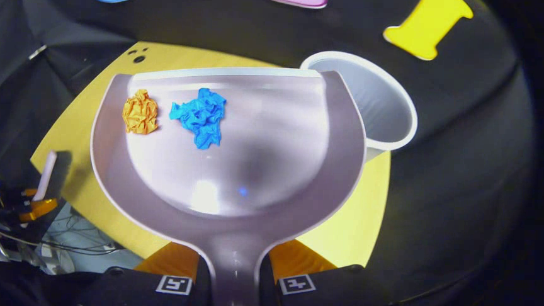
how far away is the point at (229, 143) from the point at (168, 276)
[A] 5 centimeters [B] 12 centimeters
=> B
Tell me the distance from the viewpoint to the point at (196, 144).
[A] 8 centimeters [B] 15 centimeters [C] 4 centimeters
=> B
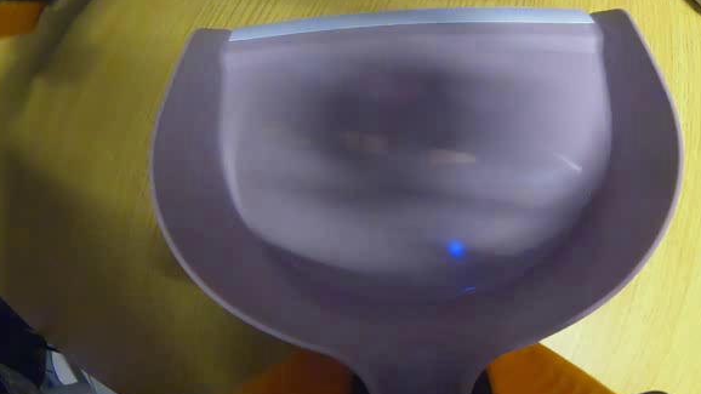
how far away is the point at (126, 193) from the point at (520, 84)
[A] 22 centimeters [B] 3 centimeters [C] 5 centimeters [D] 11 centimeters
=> A
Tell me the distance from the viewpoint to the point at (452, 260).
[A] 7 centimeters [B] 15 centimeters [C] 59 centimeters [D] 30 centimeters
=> B
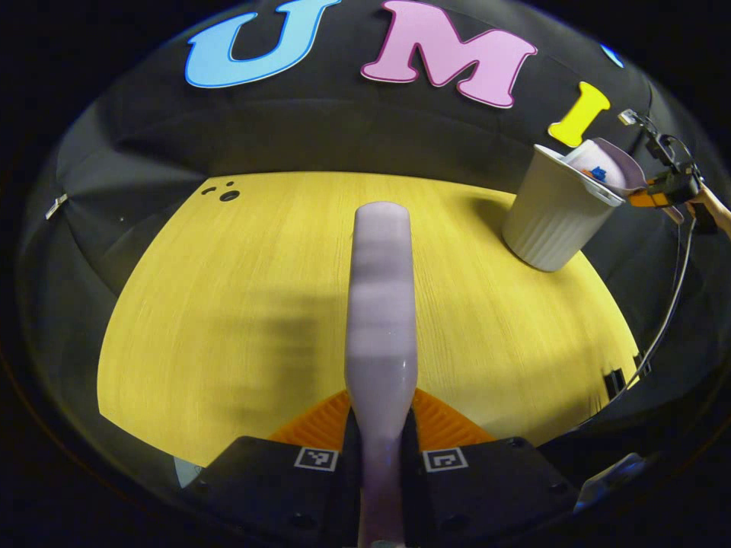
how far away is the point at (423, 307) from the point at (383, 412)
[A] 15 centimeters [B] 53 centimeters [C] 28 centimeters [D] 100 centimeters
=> C
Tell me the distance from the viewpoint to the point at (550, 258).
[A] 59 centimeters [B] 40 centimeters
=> B
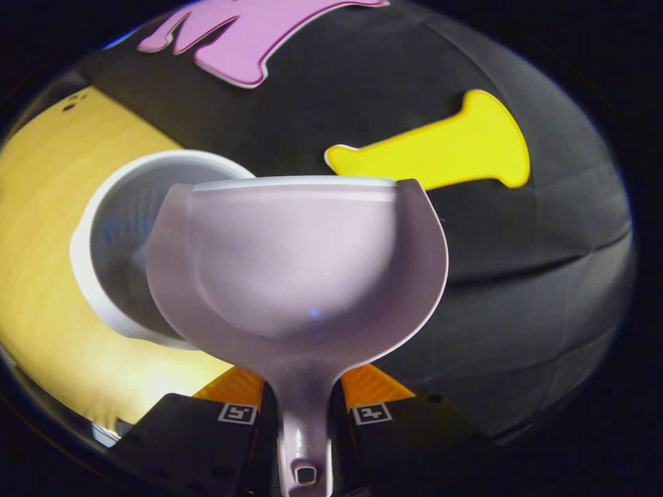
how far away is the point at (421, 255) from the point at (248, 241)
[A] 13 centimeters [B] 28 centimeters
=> A
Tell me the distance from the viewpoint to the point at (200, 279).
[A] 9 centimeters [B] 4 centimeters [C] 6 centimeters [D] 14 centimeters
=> D
